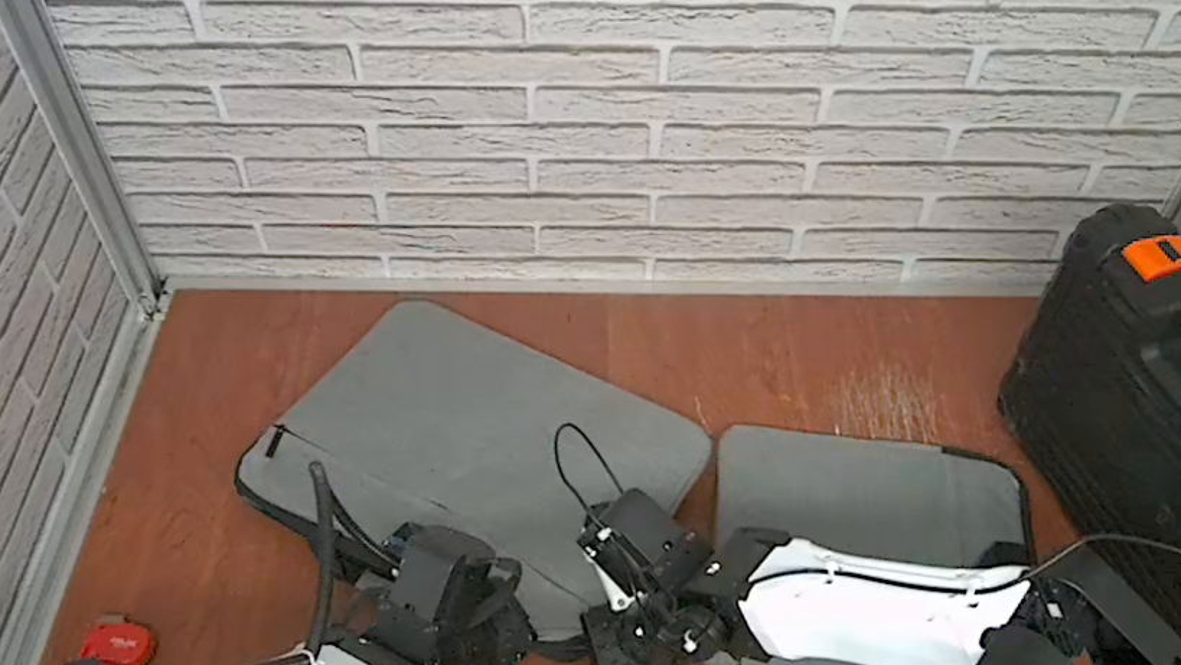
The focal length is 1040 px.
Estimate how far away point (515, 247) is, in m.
1.236
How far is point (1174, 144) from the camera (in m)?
1.120
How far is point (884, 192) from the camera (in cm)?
117.9
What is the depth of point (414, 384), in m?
1.109
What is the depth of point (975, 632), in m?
0.528
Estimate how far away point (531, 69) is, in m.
1.055
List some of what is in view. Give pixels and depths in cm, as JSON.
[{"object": "black plastic tool case", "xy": [1149, 410], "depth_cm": 87.7}]
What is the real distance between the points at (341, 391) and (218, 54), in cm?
35.9
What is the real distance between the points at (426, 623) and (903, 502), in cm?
51.0
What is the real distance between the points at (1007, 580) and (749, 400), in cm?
60.2
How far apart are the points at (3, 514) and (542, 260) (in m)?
0.622
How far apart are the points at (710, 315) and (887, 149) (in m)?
0.266
